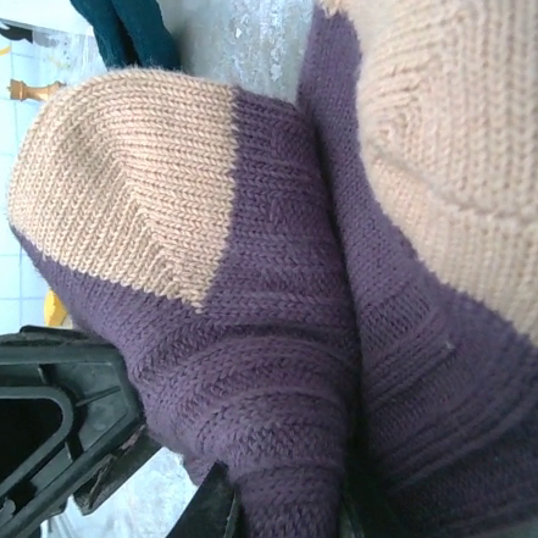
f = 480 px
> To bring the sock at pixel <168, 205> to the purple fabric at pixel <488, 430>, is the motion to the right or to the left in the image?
right
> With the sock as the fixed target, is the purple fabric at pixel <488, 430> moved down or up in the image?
up
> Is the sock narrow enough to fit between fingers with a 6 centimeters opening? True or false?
true
